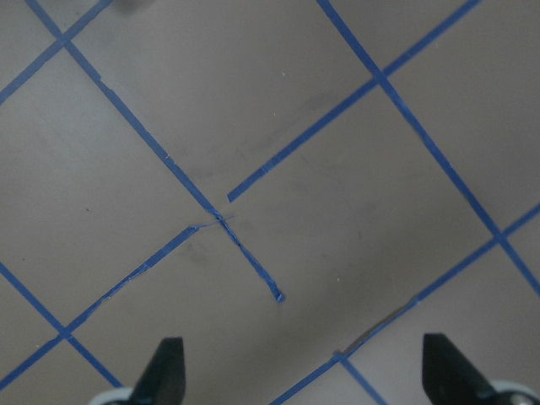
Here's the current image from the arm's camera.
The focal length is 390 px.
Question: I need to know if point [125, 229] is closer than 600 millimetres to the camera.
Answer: yes

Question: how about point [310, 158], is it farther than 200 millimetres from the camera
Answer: yes

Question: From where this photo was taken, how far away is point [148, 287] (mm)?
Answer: around 466 millimetres

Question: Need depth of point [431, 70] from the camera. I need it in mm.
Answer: around 423 millimetres

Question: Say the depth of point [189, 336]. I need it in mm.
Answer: around 477 millimetres

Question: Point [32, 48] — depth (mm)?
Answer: around 418 millimetres

